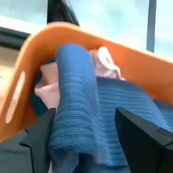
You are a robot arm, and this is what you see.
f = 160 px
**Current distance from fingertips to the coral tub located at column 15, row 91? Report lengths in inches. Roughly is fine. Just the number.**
3

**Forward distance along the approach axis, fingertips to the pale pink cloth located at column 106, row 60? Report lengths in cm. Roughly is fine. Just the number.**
5

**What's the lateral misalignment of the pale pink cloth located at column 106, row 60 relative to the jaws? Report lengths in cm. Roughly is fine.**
right 2

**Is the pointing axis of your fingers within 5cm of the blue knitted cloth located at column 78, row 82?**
Yes

